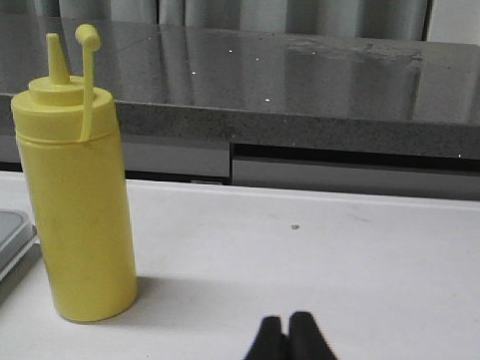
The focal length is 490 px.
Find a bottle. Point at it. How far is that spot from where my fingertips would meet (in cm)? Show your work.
Where the fingertips would meet: at (298, 352), depth ≈ 11.7 cm
Bottle: at (75, 199), depth ≈ 31.8 cm
Ahead = object depth - fingertip depth = 31.8 - 11.7 = 20.1 cm
Right of the fingertips ≈ -13.9 cm
Down from the fingertips ≈ -4.3 cm
Distance = sqrt(ahead^2 + right^2 + down^2) = sqrt(20.1^2 + (-13.9)^2 + (-4.3)^2) = 24.8 cm
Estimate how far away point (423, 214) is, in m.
0.55
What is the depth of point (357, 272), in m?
0.45
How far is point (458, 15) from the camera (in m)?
1.05
